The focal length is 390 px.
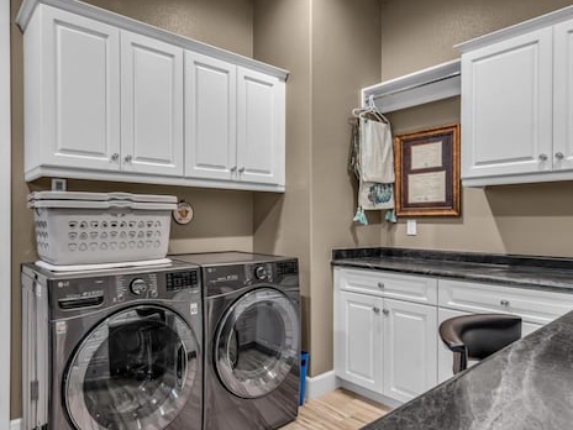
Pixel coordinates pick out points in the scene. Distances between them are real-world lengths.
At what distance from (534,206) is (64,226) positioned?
8.98 feet

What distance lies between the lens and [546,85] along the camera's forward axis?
225 cm

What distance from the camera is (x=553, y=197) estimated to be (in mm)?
2522

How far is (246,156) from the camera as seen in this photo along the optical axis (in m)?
2.71

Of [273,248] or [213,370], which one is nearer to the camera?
[213,370]

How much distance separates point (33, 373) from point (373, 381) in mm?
2017

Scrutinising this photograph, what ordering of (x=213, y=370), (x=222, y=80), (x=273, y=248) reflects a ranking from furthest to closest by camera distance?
(x=273, y=248), (x=222, y=80), (x=213, y=370)

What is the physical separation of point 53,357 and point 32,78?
1422 millimetres

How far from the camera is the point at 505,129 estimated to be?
2.39m

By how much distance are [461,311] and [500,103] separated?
1244 millimetres

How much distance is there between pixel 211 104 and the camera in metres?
2.51

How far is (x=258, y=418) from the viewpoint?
2.23 metres

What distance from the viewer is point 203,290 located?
200cm

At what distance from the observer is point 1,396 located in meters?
2.00

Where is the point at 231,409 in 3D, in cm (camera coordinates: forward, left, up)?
(211, 31, -107)

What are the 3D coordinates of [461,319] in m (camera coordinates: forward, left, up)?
(1.38, -0.59, -0.36)

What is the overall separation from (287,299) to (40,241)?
4.71 feet

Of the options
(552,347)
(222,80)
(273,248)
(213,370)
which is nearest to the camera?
(552,347)

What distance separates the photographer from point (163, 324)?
1.86 m

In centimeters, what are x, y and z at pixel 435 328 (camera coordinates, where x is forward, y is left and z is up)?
(237, -87, -67)

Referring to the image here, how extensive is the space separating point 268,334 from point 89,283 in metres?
1.12

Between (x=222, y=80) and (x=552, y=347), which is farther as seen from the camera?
(x=222, y=80)
